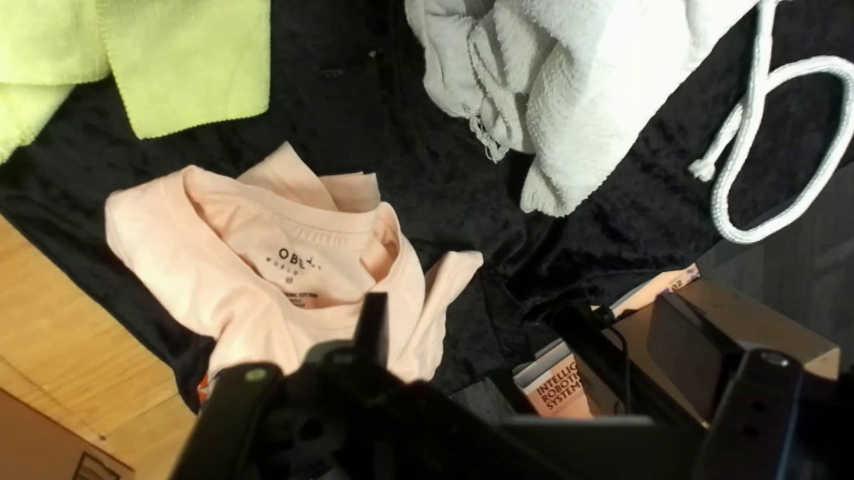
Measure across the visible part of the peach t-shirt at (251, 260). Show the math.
True size ≈ 25.9 cm
Edge pixels: (119, 258), (481, 264)
Apparent size = sqrt((481 - 119)^2 + (264 - 258)^2) = 362 px
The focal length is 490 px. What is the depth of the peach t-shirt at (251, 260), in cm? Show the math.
Distance from the camera = focal length * true size / apparent size = 490 * 25.9 / 362 = 35.1 cm
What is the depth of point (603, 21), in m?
0.253
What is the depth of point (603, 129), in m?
0.300
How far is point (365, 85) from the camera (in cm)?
34.4
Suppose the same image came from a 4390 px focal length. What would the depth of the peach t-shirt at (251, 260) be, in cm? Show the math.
Distance from the camera = focal length * true size / apparent size = 4390 * 25.9 / 362 = 314.1 cm
